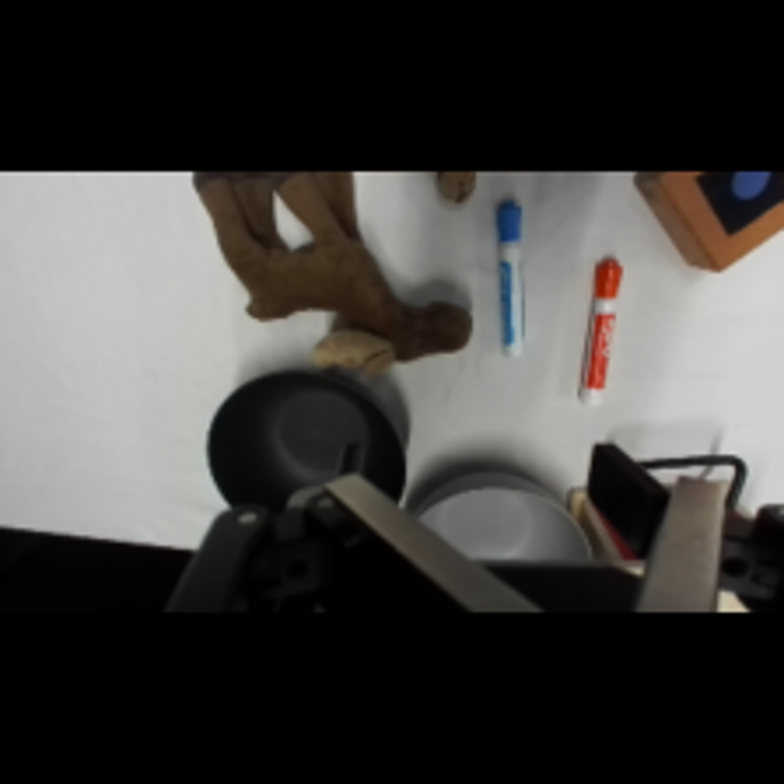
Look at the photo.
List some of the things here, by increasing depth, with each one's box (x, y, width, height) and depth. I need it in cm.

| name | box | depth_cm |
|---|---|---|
| orange box | [637, 172, 147, 101] | 28.9 |
| brown stuffed animal | [196, 172, 276, 202] | 32.8 |
| red marker | [581, 259, 42, 147] | 33.2 |
| blue marker | [497, 200, 28, 157] | 34.0 |
| black metal handle | [637, 455, 112, 56] | 39.1 |
| black bowl | [210, 371, 196, 140] | 42.4 |
| gray bowl | [413, 472, 179, 92] | 44.3 |

